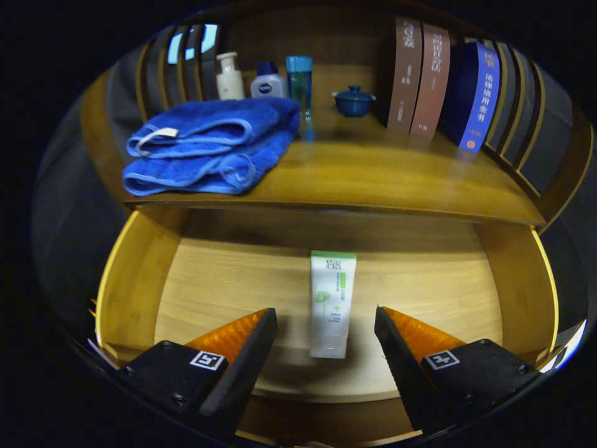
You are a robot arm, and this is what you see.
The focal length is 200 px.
the spot at (438, 154) observed depth (inches): 7.9
the folded towel located at (211, 146) vs the lidded cup located at (353, 101) closest: folded towel
range to the countertop located at (373, 180) (inches): 6.4
which nearer the spot at (245, 373) or the tube located at (331, 302): spot at (245, 373)
viewer distance to the spot at (328, 361) (inches): 6.3
the spot at (443, 311) camera range (inches): 6.9
range to the spot at (252, 247) (inches): 10.6
